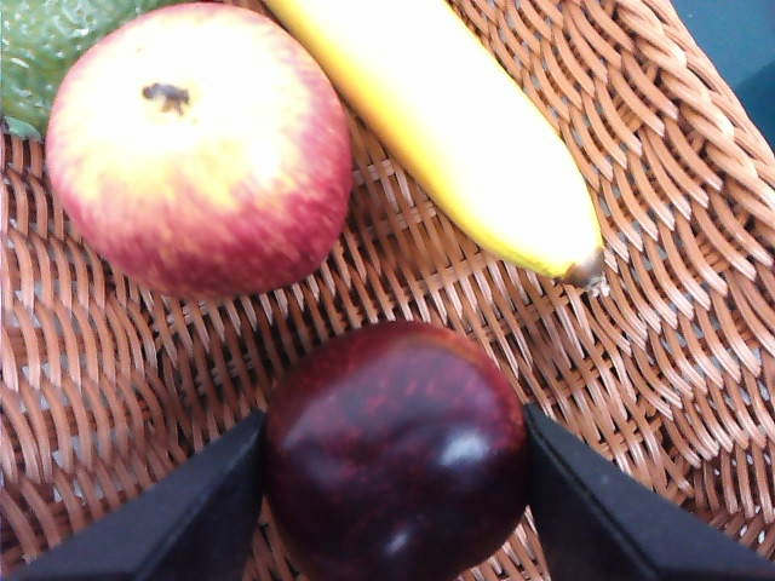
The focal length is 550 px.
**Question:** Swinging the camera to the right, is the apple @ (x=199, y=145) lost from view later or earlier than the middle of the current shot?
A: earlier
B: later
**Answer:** A: earlier

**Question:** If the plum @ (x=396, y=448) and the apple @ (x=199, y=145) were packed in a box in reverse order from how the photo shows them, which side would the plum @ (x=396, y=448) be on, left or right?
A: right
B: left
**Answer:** B: left

